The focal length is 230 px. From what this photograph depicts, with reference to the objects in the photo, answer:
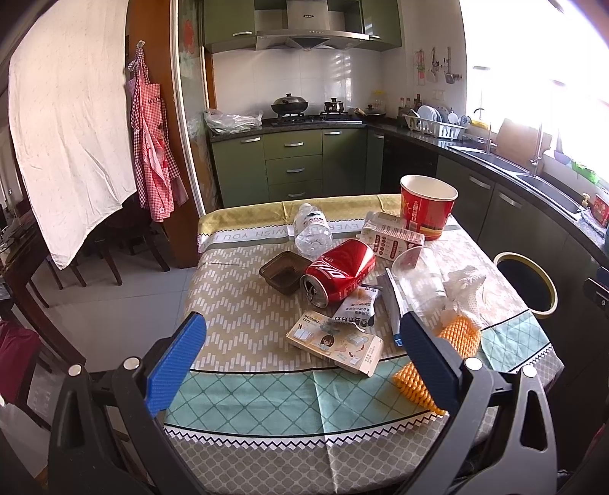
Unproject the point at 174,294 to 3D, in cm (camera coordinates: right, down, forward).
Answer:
(-82.2, 28.9, 132.5)

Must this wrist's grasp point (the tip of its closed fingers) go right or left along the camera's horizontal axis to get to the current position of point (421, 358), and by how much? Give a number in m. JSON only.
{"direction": "right", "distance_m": 0.050}

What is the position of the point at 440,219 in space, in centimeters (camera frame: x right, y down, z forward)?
(28.1, -6.2, 41.5)

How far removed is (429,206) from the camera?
40.0cm

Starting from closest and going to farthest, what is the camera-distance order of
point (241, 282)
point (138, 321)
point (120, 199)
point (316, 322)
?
point (316, 322) < point (241, 282) < point (120, 199) < point (138, 321)

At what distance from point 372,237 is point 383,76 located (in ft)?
7.806

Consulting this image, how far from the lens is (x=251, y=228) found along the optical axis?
527mm

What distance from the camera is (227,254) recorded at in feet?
1.481

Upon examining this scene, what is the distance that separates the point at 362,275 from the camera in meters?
0.324

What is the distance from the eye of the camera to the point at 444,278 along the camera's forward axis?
1.176 feet

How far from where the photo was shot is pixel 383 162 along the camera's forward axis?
5.277ft

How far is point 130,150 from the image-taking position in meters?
0.905

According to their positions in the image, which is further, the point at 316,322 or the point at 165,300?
the point at 165,300

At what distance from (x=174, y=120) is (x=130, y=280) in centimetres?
122.0

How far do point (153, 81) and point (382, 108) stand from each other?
6.719 ft

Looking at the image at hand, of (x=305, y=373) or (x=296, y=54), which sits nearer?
(x=305, y=373)

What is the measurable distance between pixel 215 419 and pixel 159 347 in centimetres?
20.1

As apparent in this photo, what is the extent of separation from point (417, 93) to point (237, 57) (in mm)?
1667

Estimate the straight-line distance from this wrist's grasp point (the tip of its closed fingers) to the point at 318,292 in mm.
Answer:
181

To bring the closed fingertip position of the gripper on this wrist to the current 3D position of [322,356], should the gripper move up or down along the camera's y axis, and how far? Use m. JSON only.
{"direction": "down", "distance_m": 0.092}

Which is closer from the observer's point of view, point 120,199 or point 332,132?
point 120,199

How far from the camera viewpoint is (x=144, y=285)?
139.5 cm

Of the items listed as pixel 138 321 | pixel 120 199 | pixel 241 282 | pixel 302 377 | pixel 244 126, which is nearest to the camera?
pixel 302 377

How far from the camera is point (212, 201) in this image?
1635 mm

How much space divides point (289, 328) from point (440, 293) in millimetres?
230

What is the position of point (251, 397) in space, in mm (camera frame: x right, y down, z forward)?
(-59, 170, 226)

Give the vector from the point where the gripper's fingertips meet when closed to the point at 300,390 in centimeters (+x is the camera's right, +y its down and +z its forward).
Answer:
(-0.1, 12.7, 10.3)
